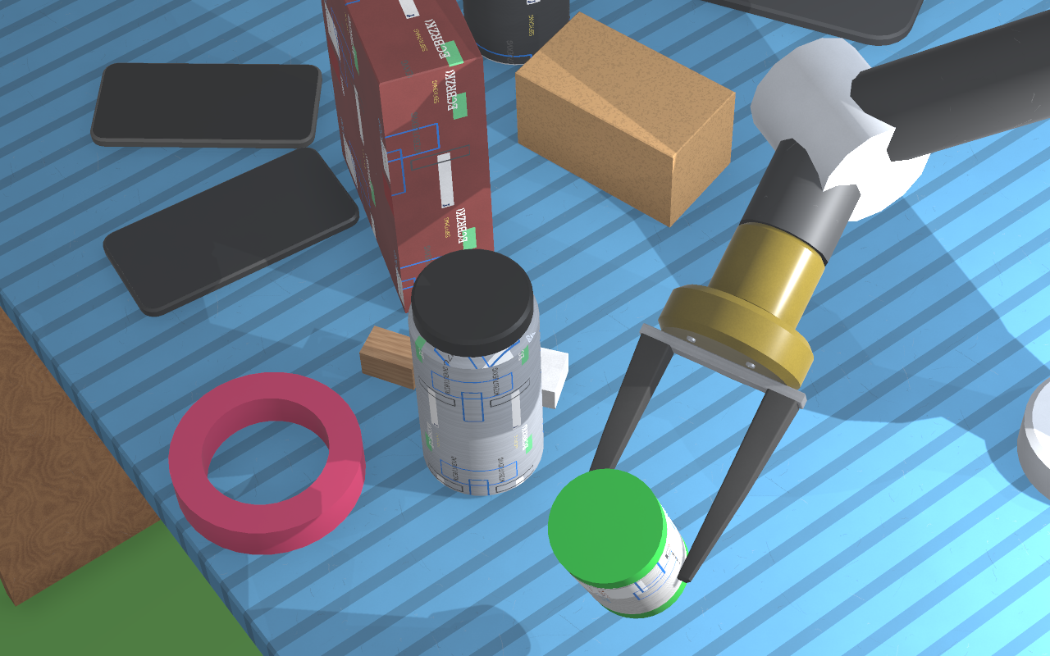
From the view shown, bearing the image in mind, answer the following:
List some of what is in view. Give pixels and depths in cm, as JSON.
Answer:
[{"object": "phone", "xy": [230, 231], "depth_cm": 139.0}]

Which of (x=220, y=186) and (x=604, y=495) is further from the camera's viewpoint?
(x=220, y=186)

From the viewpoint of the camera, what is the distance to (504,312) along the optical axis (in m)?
1.161

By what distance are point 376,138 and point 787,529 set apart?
1.095 feet

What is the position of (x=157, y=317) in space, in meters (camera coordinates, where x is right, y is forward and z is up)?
(-0.234, 1.359, 0.007)

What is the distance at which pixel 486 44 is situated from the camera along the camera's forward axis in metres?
1.473

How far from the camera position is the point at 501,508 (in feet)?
4.154

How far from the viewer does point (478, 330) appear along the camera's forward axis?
3.787 feet

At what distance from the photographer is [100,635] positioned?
7.487 ft

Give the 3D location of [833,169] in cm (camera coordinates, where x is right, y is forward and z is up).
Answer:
(15.9, 110.0, 8.2)

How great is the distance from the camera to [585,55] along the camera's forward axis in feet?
4.570

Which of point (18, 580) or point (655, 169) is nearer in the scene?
point (655, 169)

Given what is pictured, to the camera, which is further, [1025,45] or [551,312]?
[551,312]

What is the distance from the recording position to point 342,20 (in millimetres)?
1258

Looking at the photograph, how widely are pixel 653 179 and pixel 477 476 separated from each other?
0.799 feet

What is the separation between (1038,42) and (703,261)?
1.206ft

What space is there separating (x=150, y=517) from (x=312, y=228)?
1038 millimetres

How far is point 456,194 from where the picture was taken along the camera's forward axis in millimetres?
1283
